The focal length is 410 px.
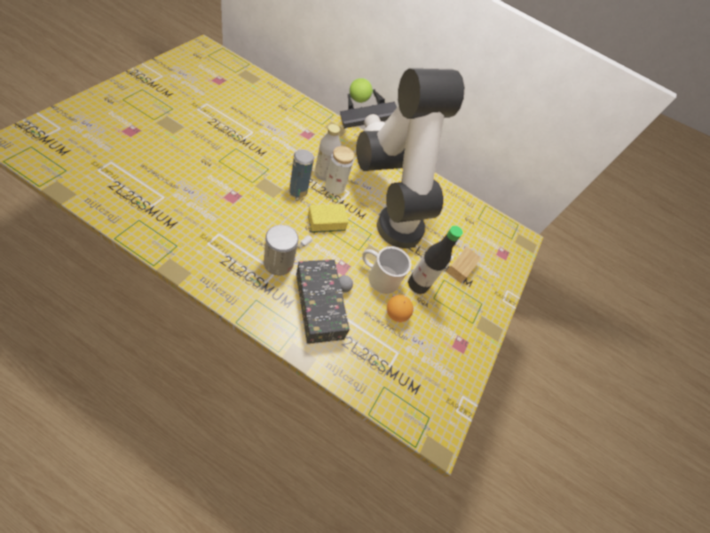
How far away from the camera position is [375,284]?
1004 mm

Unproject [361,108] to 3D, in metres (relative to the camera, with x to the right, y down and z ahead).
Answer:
(0.019, -0.455, 1.176)

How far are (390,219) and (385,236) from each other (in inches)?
1.91

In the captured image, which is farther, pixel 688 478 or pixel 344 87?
pixel 688 478

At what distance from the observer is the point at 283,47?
1417mm

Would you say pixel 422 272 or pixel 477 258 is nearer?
pixel 422 272

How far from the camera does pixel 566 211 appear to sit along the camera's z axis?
7.663 ft

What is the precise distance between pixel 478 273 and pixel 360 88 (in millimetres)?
640

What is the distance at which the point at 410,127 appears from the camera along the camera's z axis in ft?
3.067

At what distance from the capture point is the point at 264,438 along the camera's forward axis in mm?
1346

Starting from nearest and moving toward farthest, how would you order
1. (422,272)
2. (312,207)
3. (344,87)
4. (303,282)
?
(303,282)
(422,272)
(312,207)
(344,87)

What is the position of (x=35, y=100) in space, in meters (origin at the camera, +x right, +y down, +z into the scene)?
(-1.476, -0.764, 1.881)

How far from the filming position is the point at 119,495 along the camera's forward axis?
3.867 feet

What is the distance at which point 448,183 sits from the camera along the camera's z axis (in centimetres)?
129.8

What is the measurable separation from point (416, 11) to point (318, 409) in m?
1.278

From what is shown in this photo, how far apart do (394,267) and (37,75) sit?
209.1 cm

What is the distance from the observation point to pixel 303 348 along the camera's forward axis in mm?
896
